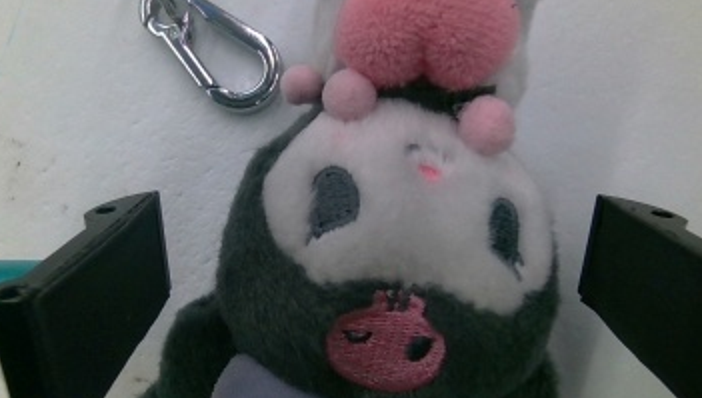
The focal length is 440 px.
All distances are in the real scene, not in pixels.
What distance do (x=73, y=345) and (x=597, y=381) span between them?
116 mm

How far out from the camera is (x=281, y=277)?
68mm

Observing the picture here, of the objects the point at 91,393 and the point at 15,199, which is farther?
the point at 15,199

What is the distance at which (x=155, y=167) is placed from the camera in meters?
0.124

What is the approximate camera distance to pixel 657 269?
0.250 ft

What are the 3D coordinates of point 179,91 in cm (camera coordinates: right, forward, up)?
(-5.1, 12.5, 3.2)

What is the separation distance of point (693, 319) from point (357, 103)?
2.46 inches

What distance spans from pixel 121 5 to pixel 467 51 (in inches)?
4.50

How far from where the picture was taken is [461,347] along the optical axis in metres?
0.069

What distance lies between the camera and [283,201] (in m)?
0.070

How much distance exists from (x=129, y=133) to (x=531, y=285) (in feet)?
0.375

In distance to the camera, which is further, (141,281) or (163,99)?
(163,99)

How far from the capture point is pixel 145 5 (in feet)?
0.411

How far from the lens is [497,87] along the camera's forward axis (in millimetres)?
74

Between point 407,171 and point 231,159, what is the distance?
0.230ft

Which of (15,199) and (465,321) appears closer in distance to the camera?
(465,321)

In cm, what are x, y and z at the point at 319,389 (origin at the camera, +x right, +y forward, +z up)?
(-0.5, 7.2, -3.1)

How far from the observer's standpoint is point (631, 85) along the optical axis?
0.117 metres

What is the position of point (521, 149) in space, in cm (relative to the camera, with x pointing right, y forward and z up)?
(4.5, 11.8, 1.3)

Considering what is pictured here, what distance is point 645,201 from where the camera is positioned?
0.115 m
